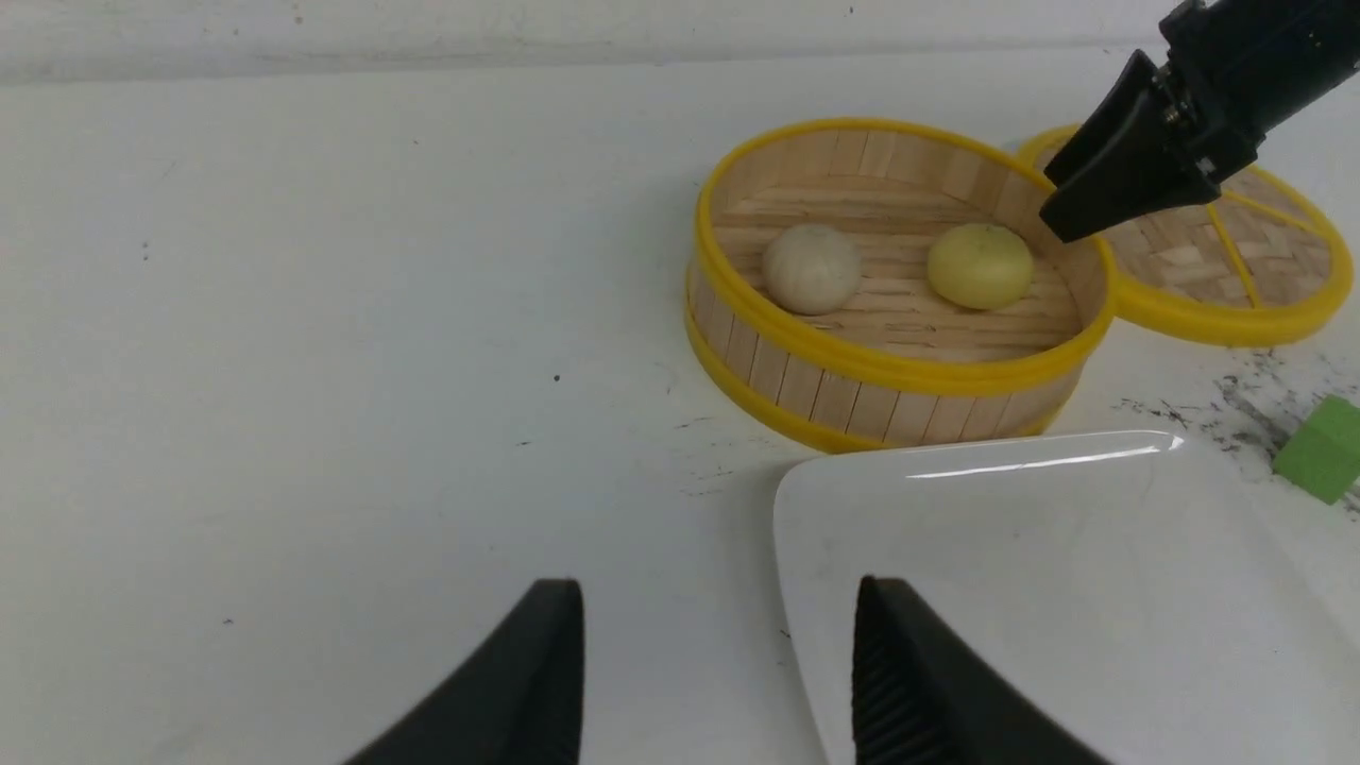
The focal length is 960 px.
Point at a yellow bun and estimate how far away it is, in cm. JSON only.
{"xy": [980, 264], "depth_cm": 51.5}
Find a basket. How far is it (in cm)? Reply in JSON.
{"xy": [908, 370], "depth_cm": 44.1}
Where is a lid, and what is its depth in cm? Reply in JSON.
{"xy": [1235, 264], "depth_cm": 59.1}
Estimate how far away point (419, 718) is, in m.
0.084
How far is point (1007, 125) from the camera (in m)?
0.731
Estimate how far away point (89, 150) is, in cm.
59.2
